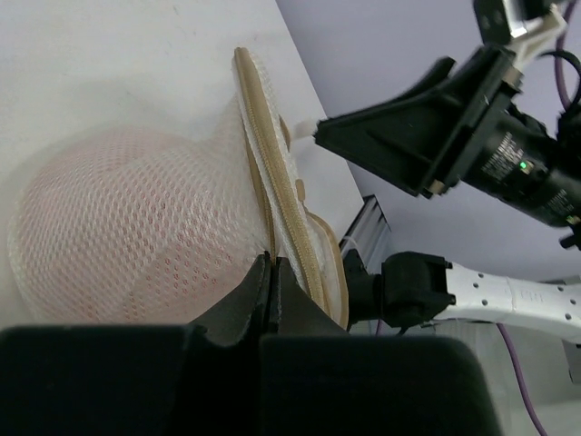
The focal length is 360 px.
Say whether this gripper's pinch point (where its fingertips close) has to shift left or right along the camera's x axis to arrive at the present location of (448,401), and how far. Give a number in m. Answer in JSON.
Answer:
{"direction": "right", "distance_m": 0.019}

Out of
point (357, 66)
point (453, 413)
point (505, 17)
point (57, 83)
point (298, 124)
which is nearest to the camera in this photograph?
point (453, 413)

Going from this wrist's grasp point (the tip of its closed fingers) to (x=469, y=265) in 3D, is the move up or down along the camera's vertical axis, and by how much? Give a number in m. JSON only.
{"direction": "down", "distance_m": 0.076}

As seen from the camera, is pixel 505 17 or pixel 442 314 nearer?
pixel 505 17

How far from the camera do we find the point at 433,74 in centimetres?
26.8

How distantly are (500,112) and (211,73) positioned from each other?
317 mm

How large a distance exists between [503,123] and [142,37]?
0.328m

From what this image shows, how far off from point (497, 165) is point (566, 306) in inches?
11.82

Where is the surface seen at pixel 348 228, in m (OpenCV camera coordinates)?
(0.101, 0.014, 0.613)

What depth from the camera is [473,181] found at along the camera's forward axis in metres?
0.255

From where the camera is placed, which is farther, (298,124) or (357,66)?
(357,66)

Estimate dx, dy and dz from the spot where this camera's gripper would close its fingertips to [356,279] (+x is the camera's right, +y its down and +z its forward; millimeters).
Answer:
(101, 66, 354)

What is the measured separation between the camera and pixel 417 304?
0.424 meters

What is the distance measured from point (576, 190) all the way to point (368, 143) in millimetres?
148

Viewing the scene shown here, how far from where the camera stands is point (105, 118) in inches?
11.60

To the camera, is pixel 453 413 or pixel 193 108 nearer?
pixel 453 413

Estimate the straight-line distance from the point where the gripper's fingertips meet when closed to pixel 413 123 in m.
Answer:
0.142

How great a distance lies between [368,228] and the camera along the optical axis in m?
0.674

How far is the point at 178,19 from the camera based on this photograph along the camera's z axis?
392mm

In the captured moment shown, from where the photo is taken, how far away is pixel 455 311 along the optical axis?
41.9cm

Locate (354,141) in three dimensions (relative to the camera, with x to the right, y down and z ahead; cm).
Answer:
(4.4, -5.4, 24.1)

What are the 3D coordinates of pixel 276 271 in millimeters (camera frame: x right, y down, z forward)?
(-4, 18, 123)

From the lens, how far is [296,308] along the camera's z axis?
8.9 centimetres

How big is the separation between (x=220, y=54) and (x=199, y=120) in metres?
0.113

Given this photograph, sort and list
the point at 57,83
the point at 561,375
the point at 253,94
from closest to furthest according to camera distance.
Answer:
the point at 253,94, the point at 57,83, the point at 561,375

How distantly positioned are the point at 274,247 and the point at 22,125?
215mm

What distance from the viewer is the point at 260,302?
9.3 centimetres
